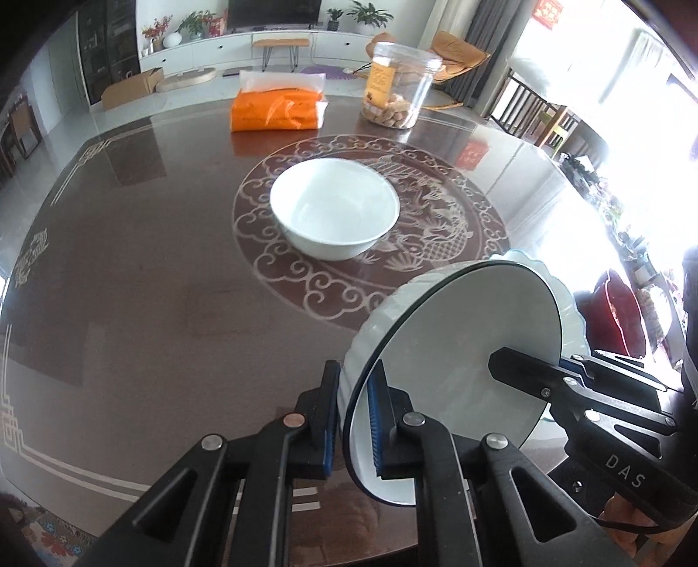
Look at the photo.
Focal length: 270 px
Can you tell if the spot at pixel (318, 498) is more than 40 centimeters away from the camera?
nope
Can you tell if the spot at pixel (254, 297) is more than 31 centimeters away from the camera?
nope
Can you tell if the spot at pixel (169, 454) is more than 10 centimeters away from the camera?
yep
Can you tell if the spot at pixel (335, 261) is more than 10 centimeters away from the camera?
yep
Can you tell if the spot at pixel (489, 292) is more than 9 centimeters away from the camera?
yep
Can you tell if the spot at pixel (469, 462) is more than 3.8 centimeters away from the camera?
yep
Can you tell how far the spot at pixel (295, 457) is from the camera, in cm?
6.4 centimeters
I'd like to know the distance between the spot at pixel (169, 454) and the spot at pixel (489, 292). Give it in cm.
25.2 centimeters
